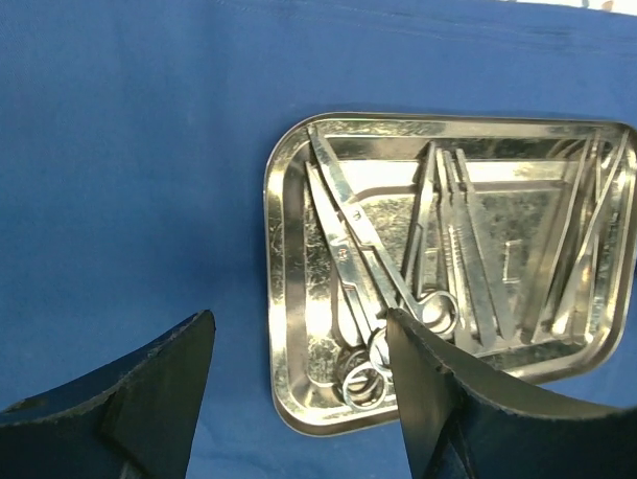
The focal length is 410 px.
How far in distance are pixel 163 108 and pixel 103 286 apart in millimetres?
80

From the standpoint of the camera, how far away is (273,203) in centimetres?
19.1

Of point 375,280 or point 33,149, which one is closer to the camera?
point 33,149

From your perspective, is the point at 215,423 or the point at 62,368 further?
the point at 215,423

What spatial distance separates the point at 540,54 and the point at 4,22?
253mm

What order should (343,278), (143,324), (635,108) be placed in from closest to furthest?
(143,324), (343,278), (635,108)

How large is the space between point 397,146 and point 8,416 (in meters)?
0.185

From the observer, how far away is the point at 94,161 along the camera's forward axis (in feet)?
0.547

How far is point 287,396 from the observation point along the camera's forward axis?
0.691ft

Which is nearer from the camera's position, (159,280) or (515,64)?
(159,280)

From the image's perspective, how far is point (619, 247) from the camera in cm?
26.6

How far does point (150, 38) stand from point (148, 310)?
11.5 cm

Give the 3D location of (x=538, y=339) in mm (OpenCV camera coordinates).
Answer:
(144, 65, 262)

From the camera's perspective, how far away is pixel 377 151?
0.204 metres

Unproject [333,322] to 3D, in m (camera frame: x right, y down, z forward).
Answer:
(0.008, 0.043, 0.213)

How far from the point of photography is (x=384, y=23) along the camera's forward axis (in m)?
0.196

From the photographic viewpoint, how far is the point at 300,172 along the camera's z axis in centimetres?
19.3

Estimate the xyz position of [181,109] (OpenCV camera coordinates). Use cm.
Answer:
(-5.8, -5.5, 17.3)

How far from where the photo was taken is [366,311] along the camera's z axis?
0.710ft

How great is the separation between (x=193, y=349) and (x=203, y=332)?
0.43 inches

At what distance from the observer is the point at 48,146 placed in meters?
0.161

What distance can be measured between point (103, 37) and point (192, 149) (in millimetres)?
53

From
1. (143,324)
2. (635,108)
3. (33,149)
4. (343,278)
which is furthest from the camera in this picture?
(635,108)
